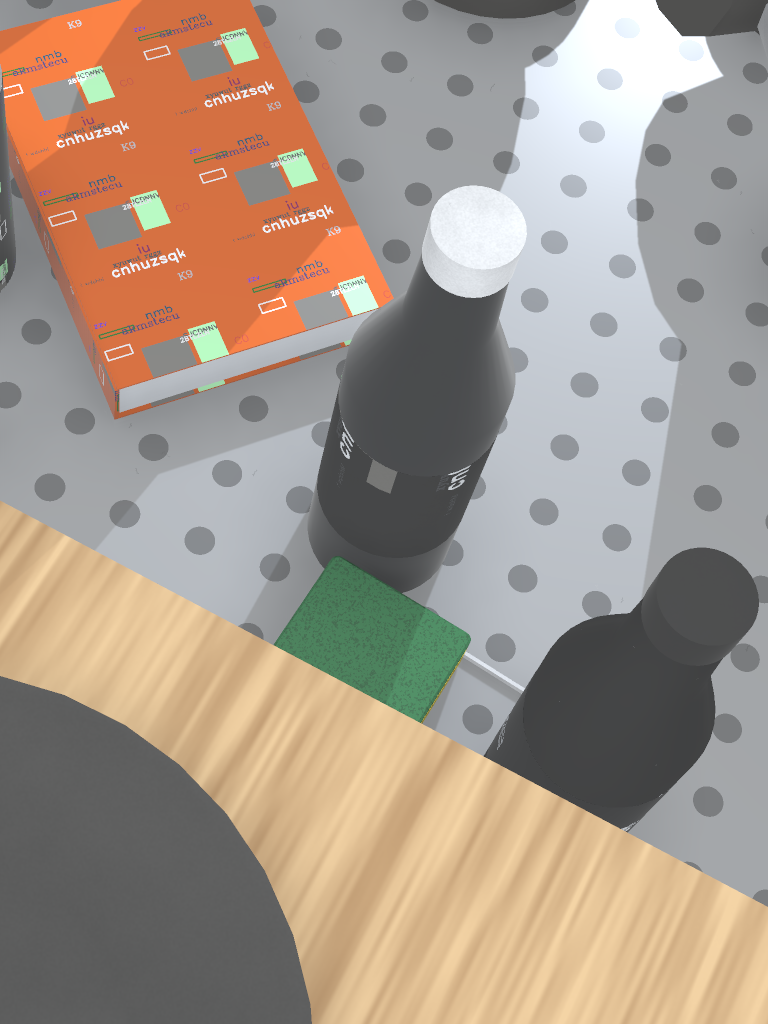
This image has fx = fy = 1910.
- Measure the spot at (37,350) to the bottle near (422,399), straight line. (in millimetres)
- 231 millimeters
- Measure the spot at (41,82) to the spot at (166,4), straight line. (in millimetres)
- 70 millimeters
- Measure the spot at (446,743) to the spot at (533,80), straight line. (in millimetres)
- 524 millimeters
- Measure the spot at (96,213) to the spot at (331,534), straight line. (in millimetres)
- 176 millimeters
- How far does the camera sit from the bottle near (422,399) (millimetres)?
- 640 millimeters
